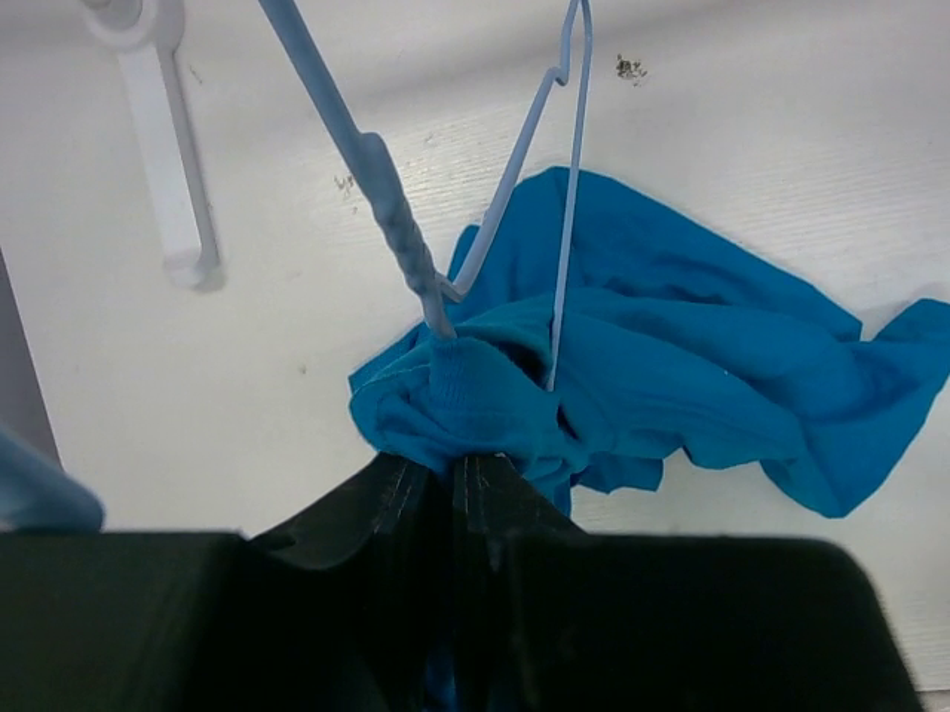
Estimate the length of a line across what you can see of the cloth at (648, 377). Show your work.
Actual size ≈ 17.8 cm
Edge pixels: (606, 491), (704, 228)
Size in pixels = √((704 - 606)² + (491 - 228)²) = 281 px
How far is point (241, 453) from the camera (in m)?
0.439
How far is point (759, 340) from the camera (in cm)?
32.8
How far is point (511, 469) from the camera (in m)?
0.105
